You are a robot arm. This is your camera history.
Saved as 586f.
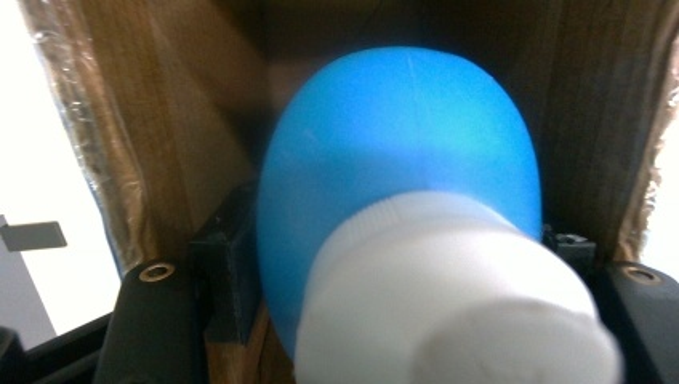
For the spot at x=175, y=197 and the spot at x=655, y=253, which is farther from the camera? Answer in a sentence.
I think the spot at x=655, y=253.

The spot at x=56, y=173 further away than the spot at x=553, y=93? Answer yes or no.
yes

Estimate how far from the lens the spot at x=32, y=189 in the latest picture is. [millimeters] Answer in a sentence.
Its depth is about 247 millimetres.

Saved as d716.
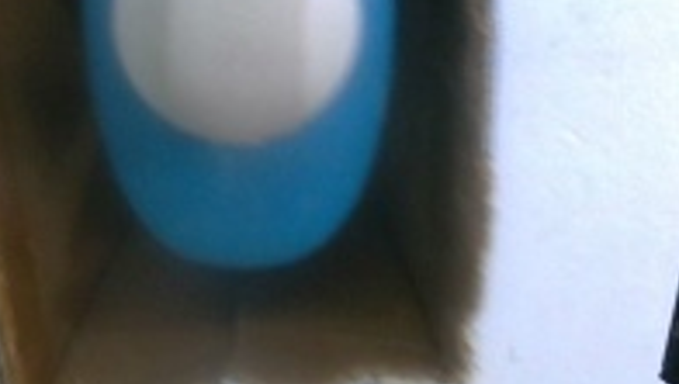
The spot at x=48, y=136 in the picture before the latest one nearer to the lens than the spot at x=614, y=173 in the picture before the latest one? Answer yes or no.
no

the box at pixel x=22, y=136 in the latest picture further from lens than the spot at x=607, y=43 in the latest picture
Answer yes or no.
no

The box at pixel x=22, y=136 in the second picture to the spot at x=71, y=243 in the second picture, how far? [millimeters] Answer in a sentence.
It comes to 35 millimetres.

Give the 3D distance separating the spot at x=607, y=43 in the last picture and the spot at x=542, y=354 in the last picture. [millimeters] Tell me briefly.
Estimated: 133 millimetres.

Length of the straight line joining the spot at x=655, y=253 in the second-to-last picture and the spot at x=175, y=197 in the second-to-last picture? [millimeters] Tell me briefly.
Somewhere around 323 millimetres.

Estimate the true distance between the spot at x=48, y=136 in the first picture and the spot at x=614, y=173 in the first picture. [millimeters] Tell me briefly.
~300 millimetres

